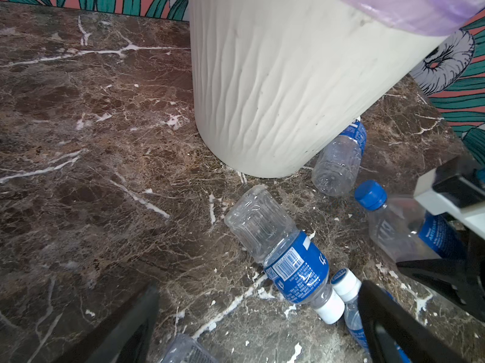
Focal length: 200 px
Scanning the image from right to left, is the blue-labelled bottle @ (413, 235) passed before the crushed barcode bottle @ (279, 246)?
yes
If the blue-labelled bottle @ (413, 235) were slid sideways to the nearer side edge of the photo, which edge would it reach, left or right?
right
